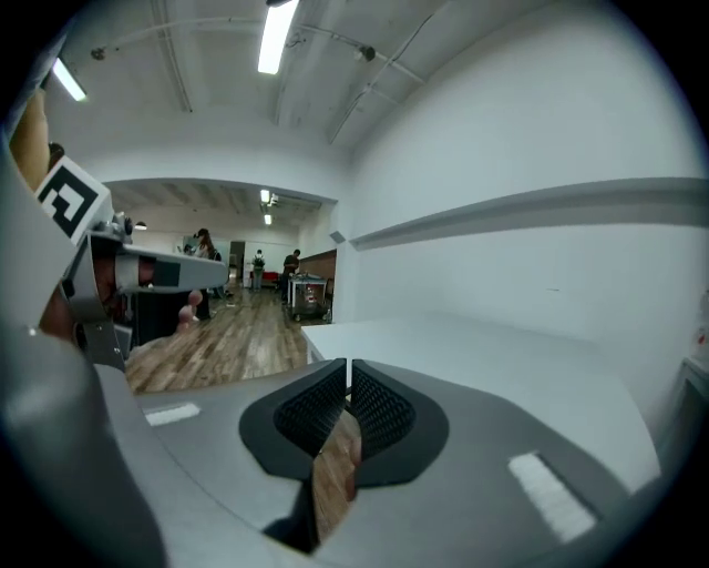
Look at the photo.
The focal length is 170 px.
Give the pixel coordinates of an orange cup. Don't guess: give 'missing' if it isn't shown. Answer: missing
